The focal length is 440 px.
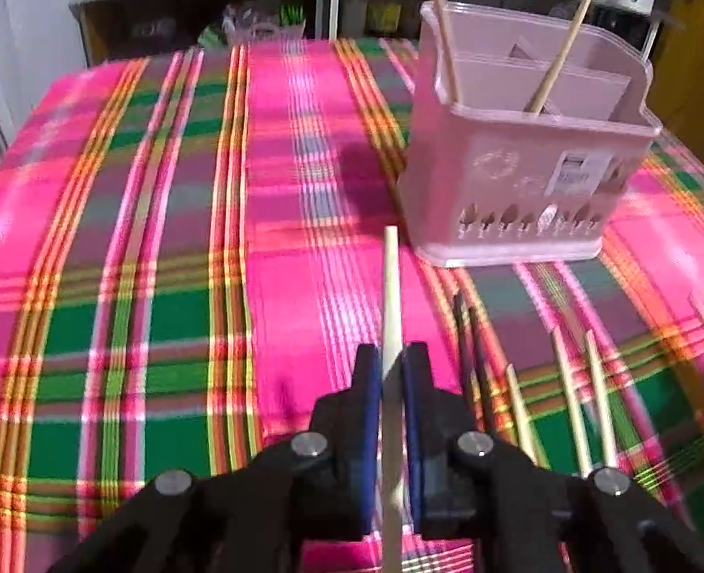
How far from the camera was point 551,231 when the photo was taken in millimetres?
272

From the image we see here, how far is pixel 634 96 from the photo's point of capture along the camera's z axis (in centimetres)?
22.8

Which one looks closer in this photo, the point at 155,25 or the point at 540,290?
the point at 540,290

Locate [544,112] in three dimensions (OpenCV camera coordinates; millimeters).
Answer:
(115, -103, 233)

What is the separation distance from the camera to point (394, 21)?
50.79 inches

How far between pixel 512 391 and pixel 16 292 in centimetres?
32.5

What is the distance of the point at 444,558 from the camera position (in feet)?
0.561

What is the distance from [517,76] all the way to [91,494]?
1.071 feet

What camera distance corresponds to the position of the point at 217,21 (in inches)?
42.62

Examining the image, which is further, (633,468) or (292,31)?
(292,31)

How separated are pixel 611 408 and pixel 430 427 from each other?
0.189 m

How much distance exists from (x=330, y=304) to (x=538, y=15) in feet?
5.014

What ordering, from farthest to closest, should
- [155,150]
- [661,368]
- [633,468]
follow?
[155,150] > [661,368] > [633,468]

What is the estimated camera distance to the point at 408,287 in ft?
0.876

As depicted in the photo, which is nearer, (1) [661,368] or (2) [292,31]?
(1) [661,368]

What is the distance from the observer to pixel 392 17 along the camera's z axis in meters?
1.278

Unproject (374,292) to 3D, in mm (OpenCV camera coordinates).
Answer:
(13, 4, 263)

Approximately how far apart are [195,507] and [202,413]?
152 mm

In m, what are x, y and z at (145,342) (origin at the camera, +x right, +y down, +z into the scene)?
(-0.118, 0.034, 0.233)

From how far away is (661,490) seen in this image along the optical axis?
182mm

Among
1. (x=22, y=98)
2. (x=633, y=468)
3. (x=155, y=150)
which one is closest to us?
(x=633, y=468)

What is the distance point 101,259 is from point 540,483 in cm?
28.9

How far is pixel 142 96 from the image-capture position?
408 millimetres
